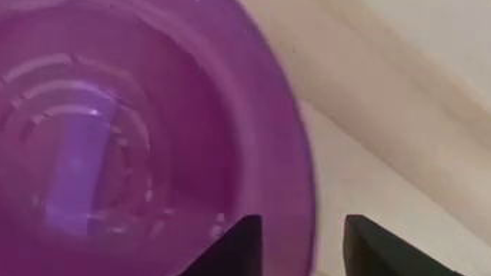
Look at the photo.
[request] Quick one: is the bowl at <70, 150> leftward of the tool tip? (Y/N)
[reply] Y.
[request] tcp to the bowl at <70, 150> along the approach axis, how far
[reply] 2.1 centimeters.
